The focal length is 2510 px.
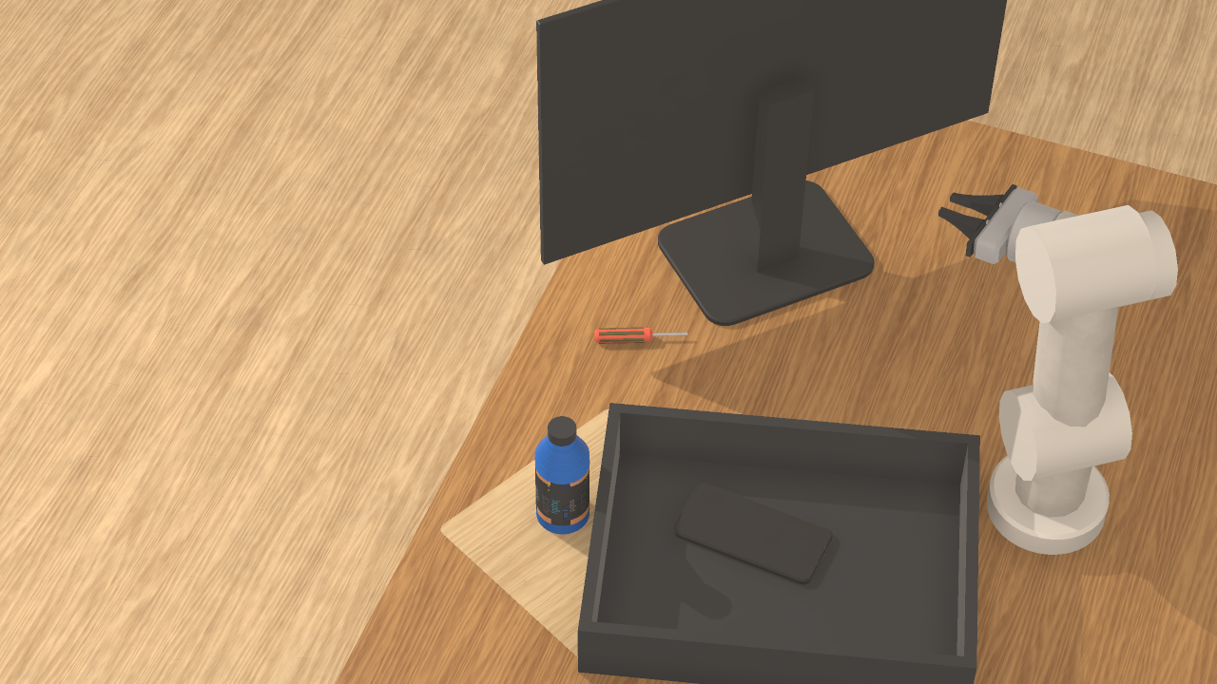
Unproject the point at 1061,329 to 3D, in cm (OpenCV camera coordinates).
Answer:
(44.9, -1.3, 248.5)

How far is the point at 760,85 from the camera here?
2.742 meters

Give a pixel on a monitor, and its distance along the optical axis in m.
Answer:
(743, 127), 2.780 m

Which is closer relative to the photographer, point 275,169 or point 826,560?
point 826,560

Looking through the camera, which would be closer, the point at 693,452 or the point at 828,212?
the point at 693,452

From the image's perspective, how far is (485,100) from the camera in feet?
14.038

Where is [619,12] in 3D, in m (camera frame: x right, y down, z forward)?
(0.011, -0.337, 2.565)

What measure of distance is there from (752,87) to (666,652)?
634 mm

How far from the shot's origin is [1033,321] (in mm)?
2902

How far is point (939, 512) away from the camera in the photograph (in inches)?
106.87

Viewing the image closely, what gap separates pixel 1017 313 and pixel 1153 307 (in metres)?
0.160

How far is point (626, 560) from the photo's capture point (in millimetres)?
2670

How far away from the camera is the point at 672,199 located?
9.234 feet

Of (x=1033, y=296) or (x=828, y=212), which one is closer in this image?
(x=1033, y=296)

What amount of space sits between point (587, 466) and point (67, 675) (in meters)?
1.190

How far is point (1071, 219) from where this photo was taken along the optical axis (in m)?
2.450

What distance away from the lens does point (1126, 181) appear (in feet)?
10.014

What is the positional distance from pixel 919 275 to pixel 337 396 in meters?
1.201
